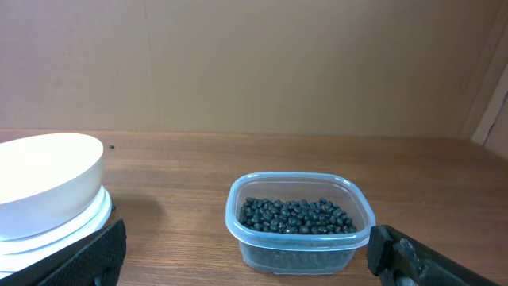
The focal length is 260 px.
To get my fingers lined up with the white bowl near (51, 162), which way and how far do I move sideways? Estimate: 0.300 metres left.
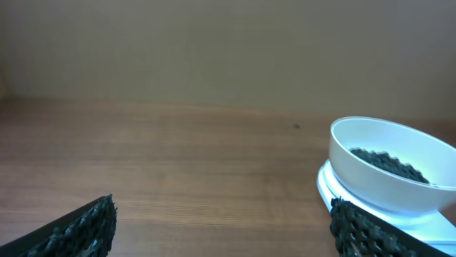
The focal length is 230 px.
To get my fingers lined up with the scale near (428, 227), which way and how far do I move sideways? Estimate: 0.254 metres right.
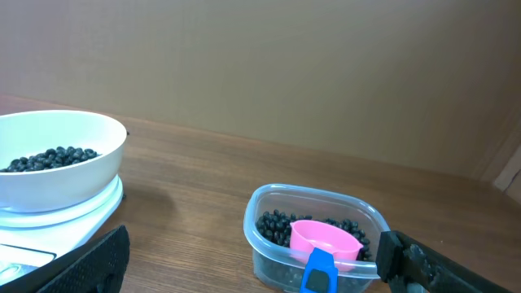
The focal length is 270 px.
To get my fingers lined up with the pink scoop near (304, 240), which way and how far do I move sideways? Estimate: 0.047 metres right.
